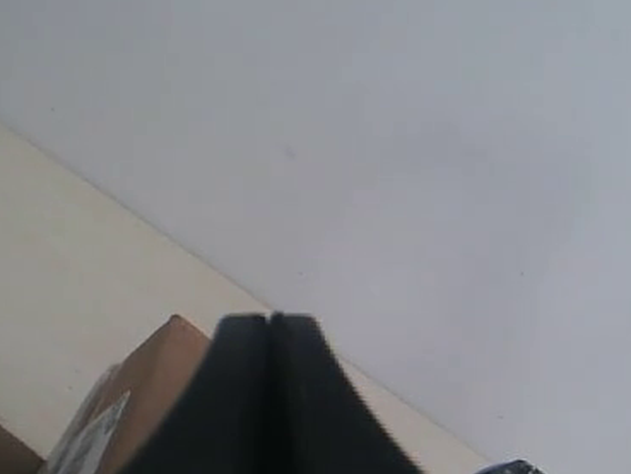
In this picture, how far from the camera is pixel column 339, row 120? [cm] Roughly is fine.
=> Roughly 67 cm
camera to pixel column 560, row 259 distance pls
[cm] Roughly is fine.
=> Roughly 75 cm
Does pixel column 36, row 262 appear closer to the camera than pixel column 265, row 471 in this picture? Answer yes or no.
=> No
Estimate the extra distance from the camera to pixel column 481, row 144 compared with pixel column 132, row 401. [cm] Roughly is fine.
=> Roughly 36 cm
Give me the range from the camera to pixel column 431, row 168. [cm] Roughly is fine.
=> Roughly 70 cm
